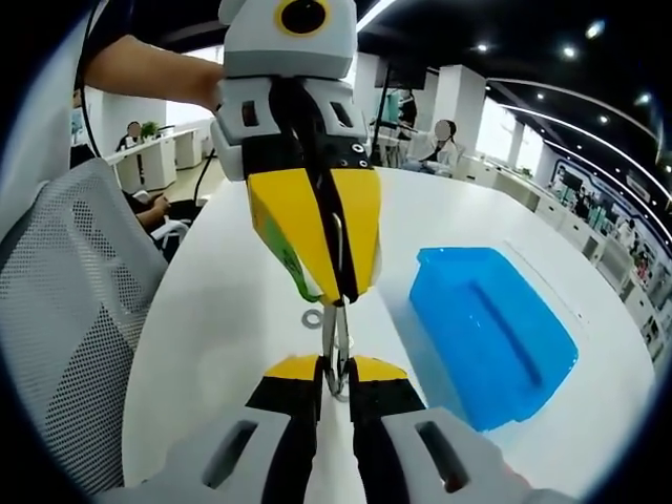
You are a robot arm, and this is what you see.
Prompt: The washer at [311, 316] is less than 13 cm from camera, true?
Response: no

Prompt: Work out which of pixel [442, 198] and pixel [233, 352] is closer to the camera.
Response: Out of pixel [442, 198] and pixel [233, 352], closest to the camera is pixel [233, 352].

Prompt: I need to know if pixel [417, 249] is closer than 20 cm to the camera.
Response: no

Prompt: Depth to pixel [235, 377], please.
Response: In this image, the depth of pixel [235, 377] is roughly 12.8 cm.

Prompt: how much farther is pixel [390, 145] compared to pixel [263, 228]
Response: The additional distance from the camera to pixel [390, 145], beyond pixel [263, 228], is 190.3 cm.

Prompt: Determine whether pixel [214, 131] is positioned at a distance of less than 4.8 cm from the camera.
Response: no

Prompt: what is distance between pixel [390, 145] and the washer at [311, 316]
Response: The segment joining pixel [390, 145] and the washer at [311, 316] has a length of 221.0 cm.

